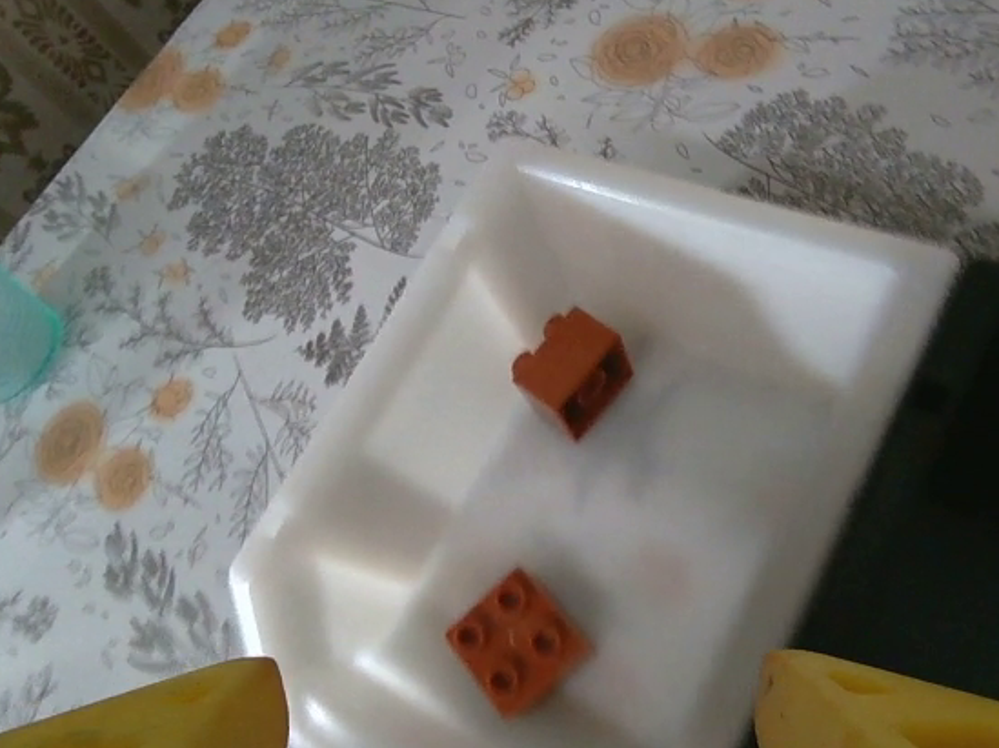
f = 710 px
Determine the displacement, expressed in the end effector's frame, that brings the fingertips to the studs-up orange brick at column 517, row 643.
right by 0.1 centimetres, down by 7.4 centimetres and forward by 8.9 centimetres
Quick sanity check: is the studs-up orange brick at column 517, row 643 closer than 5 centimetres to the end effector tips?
no
